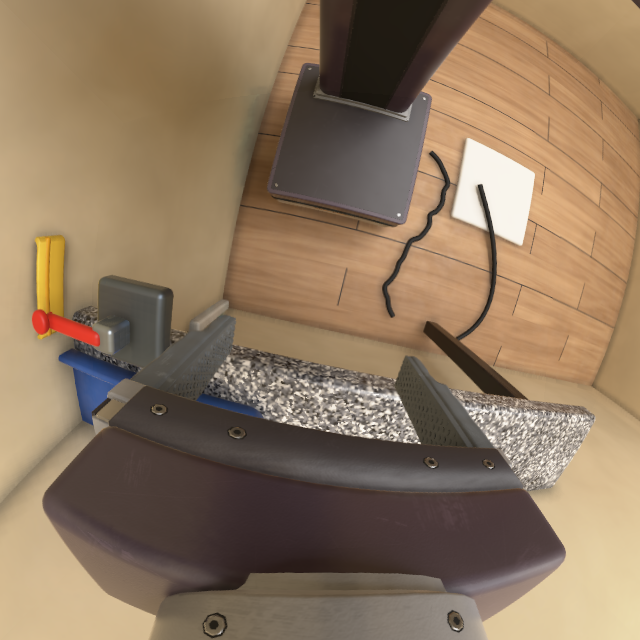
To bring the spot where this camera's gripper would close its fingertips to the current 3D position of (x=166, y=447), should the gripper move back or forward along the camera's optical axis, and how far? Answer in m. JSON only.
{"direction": "back", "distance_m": 0.133}

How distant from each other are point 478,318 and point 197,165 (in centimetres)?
110.9

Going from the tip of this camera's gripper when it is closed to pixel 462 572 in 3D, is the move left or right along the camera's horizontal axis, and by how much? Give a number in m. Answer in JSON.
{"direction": "right", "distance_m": 0.027}

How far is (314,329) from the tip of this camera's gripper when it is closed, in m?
0.871

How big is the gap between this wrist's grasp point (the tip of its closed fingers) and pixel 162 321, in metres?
0.167

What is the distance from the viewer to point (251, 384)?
31.3 cm

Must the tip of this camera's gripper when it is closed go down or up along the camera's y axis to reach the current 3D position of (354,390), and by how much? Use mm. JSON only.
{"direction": "down", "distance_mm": 57}

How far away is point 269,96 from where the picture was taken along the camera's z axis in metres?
0.837

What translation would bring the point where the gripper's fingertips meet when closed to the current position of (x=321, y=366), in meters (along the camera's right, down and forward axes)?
(0.003, 0.034, 0.161)

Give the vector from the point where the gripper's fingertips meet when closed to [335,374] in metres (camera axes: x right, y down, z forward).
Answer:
(0.019, 0.041, 0.149)

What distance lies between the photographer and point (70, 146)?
0.657 feet

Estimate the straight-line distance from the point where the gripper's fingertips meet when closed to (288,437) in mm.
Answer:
118

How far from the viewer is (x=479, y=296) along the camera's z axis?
1048 millimetres

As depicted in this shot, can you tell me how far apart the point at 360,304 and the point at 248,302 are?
413mm

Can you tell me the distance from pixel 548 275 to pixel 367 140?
1.002m

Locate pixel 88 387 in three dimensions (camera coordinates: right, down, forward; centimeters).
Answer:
(-32.5, 9.5, 31.1)

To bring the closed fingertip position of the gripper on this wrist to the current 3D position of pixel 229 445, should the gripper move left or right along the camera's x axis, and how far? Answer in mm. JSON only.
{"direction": "left", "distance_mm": 19}

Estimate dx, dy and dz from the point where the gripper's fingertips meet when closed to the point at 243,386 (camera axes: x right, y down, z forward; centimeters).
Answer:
(-8.5, 5.3, 13.0)

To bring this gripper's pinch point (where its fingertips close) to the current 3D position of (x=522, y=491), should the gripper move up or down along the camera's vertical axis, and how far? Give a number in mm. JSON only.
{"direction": "down", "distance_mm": 25}

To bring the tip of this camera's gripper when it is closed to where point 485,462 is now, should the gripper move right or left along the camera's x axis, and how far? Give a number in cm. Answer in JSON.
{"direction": "right", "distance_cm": 5.0}
